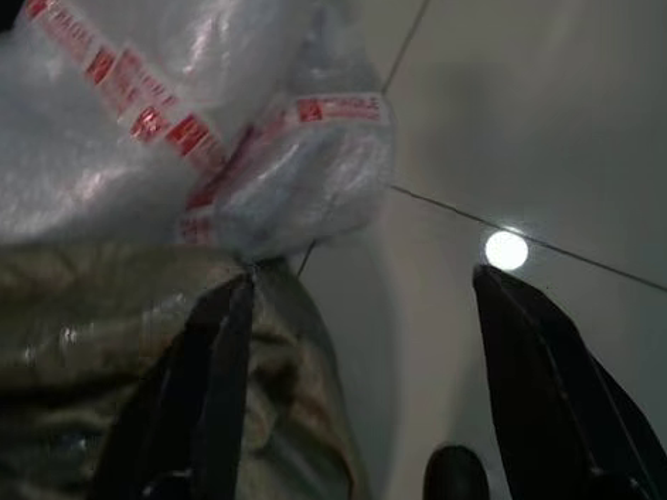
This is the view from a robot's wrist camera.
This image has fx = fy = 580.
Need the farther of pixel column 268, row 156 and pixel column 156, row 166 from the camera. pixel column 268, row 156
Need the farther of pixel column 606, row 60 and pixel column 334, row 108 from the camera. pixel column 606, row 60
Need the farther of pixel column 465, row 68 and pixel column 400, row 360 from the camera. pixel column 465, row 68
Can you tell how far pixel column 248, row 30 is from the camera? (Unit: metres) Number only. 0.530
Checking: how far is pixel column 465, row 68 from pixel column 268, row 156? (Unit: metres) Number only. 0.312
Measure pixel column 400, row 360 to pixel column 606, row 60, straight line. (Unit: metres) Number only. 0.503
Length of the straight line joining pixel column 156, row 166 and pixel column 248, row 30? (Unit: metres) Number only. 0.153
